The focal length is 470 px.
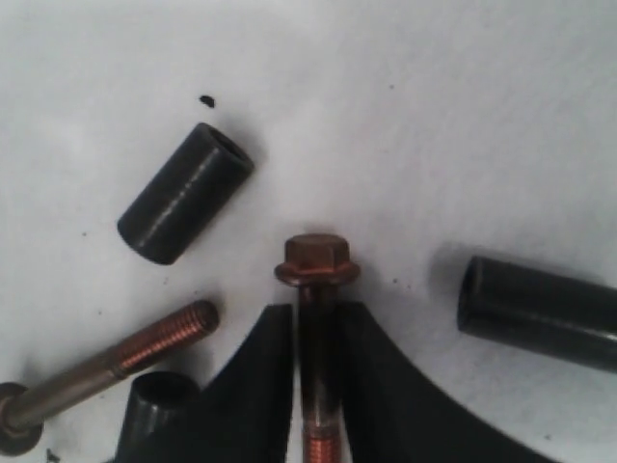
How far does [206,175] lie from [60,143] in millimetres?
48

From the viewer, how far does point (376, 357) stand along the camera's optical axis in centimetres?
8.9

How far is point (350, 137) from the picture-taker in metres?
0.114

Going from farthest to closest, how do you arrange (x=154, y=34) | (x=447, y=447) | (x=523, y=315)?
(x=154, y=34) → (x=523, y=315) → (x=447, y=447)

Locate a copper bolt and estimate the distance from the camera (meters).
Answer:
[317,263], 0.103 meters

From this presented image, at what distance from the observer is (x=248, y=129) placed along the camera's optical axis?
117 millimetres

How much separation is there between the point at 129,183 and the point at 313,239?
0.168 ft

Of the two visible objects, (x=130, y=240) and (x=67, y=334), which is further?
(x=67, y=334)

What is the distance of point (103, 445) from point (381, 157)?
10.7cm

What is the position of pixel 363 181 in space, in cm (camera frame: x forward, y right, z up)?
(11.4, 1.3, 0.7)

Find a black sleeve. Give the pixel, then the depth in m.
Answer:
(184,193), 0.106 m

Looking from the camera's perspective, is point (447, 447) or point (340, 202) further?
point (340, 202)

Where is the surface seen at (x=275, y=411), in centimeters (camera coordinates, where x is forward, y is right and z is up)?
(8.4, -0.6, -3.5)

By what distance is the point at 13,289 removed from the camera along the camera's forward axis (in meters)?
0.130

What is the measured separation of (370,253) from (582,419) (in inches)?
2.43

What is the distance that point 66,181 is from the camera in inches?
4.94

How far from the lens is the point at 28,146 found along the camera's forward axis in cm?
12.6

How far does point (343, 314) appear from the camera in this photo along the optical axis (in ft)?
0.357

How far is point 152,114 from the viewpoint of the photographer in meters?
0.121
